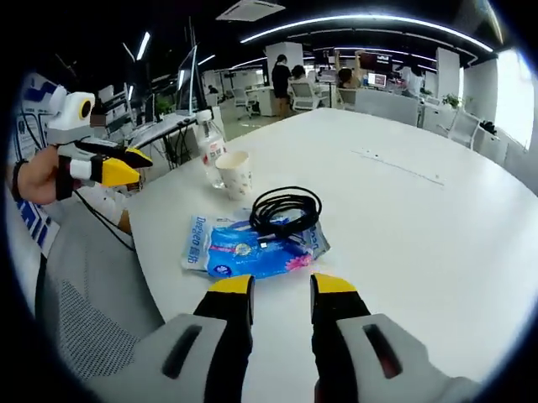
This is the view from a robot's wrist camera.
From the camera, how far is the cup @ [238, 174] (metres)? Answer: 0.307 metres
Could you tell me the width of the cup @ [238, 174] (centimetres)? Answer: 5.2 centimetres
